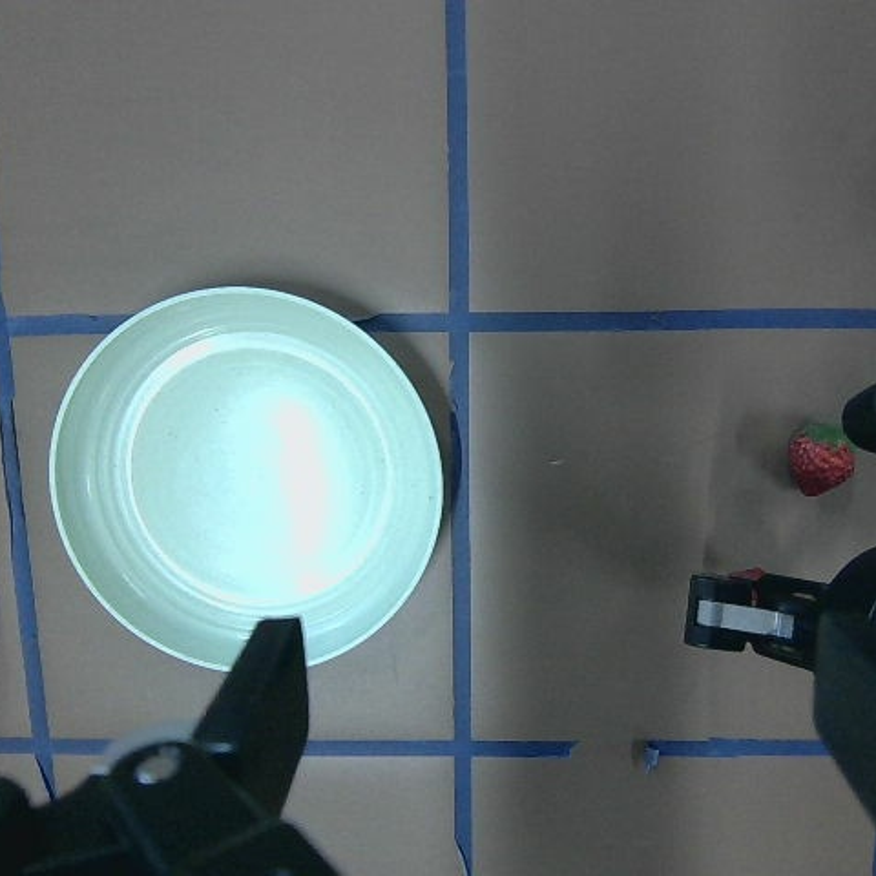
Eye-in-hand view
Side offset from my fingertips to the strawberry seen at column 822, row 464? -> Right: 13.9 cm.
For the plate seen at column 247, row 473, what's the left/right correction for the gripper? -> Left: 14.8 cm.
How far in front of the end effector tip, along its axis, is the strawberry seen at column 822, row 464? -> 25.6 cm.
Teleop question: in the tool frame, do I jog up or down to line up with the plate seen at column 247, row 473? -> Down.
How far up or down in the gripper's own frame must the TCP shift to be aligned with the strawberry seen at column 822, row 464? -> Down: 2.8 cm.
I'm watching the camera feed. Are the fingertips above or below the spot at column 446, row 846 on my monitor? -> Above.
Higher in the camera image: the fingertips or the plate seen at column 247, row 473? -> The plate seen at column 247, row 473.
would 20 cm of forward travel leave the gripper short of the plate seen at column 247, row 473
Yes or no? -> Yes.
